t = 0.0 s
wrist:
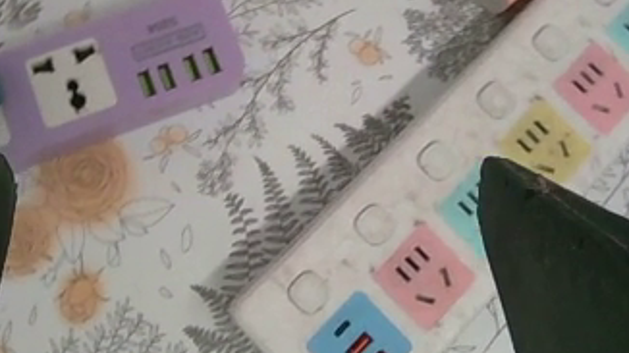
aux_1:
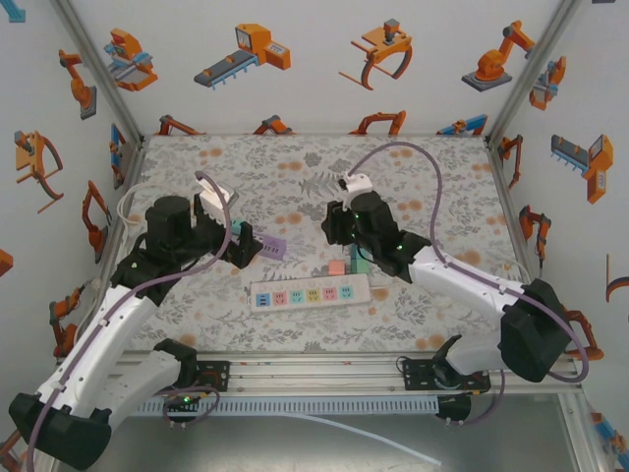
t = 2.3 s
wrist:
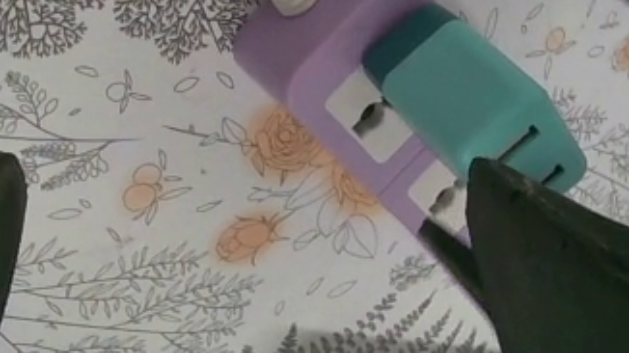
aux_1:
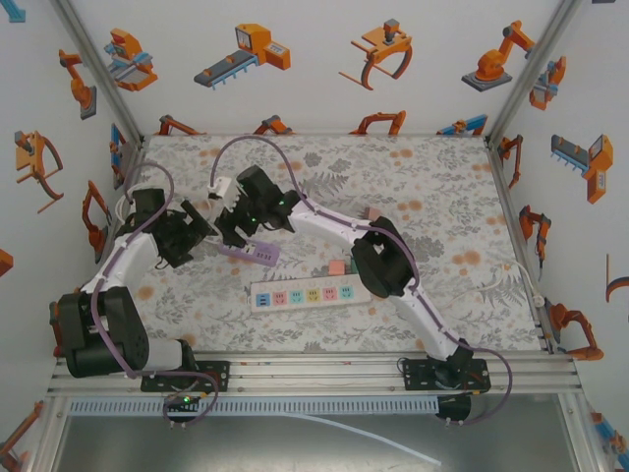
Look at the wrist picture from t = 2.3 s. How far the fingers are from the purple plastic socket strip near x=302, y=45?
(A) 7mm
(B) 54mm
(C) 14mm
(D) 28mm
(B) 54mm
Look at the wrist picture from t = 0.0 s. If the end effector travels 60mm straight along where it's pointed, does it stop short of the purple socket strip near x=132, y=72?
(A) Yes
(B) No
(A) Yes
